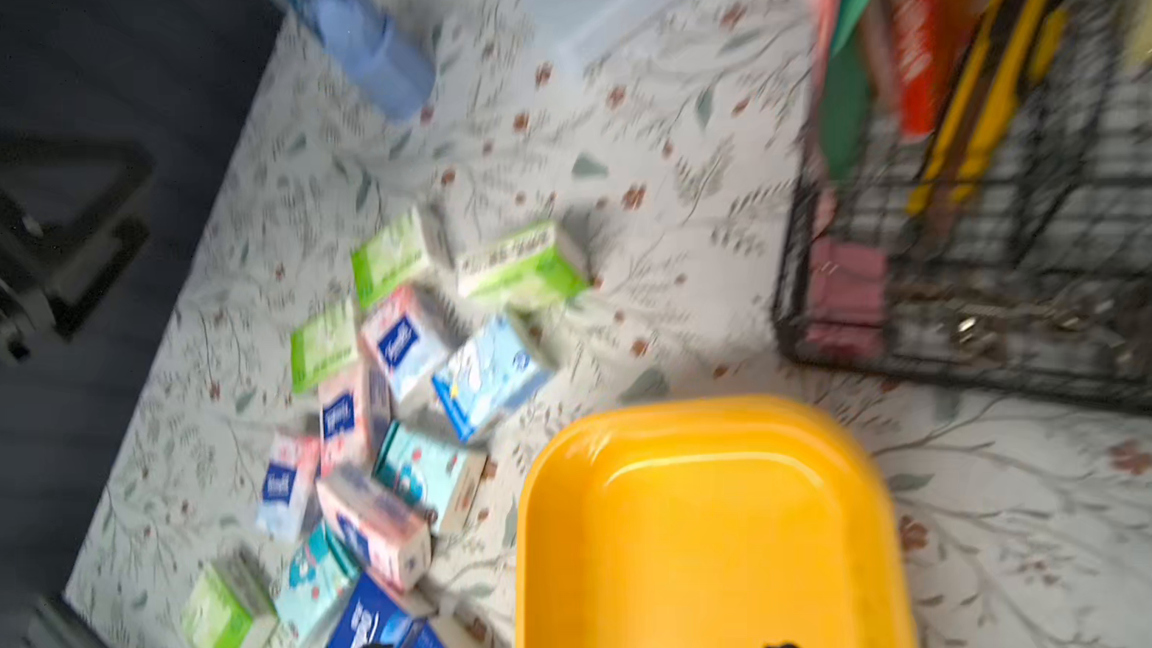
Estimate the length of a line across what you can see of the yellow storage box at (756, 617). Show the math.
True size ≈ 16.8 cm
Edge pixels: (516, 617), (912, 617)
Apparent size = 912 - 516 = 396 px
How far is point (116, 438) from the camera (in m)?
0.551
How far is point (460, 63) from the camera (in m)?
0.452
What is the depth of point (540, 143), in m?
0.393
